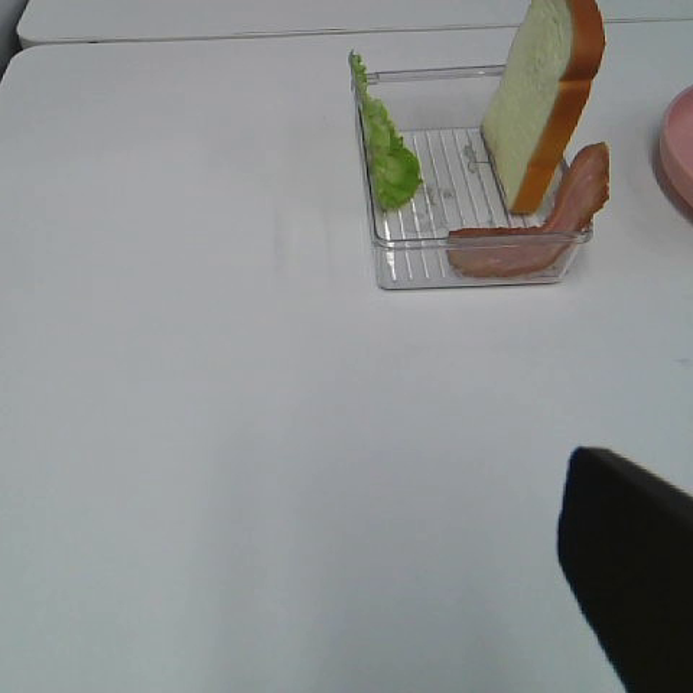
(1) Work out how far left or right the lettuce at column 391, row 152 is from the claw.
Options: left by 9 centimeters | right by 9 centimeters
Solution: right by 9 centimeters
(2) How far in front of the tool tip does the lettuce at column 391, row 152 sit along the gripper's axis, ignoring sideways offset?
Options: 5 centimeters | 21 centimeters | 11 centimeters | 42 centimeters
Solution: 42 centimeters
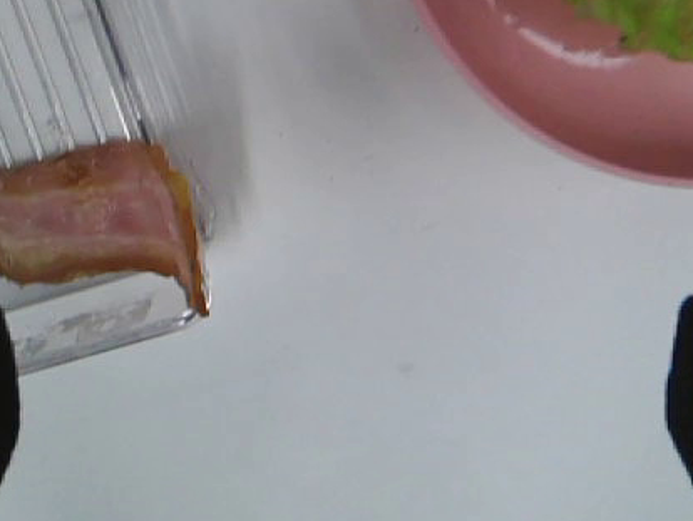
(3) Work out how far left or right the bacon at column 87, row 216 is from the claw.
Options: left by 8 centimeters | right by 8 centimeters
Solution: left by 8 centimeters
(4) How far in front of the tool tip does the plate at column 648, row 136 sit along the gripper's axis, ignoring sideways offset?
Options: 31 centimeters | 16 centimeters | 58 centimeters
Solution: 16 centimeters
